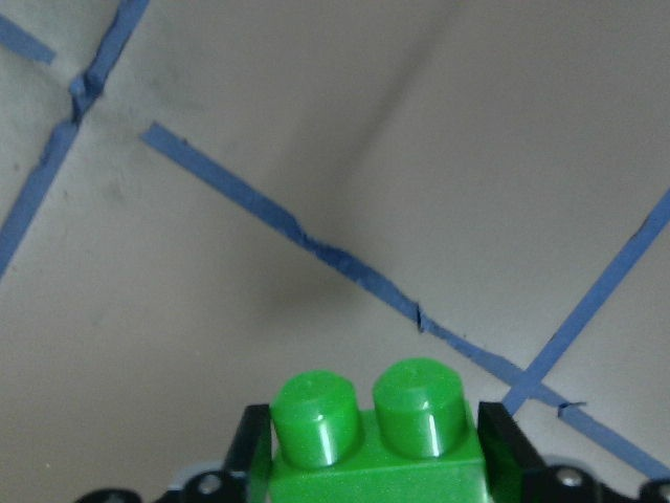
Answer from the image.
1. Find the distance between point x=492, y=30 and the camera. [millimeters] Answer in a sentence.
Seen from the camera, point x=492, y=30 lies at a depth of 201 mm.
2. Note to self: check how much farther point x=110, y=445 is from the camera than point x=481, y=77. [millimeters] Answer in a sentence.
The range offset of point x=110, y=445 beyond point x=481, y=77 is 37 mm.
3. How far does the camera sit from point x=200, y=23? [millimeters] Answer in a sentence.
Along the camera's viewing axis, point x=200, y=23 is 200 mm out.
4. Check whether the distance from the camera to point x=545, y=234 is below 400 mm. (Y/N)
Y
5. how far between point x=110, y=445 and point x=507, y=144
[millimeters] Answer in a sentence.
Point x=110, y=445 and point x=507, y=144 sit about 237 mm from each other.
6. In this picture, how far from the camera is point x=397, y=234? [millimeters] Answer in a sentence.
In this image, the depth of point x=397, y=234 is roughly 219 mm.
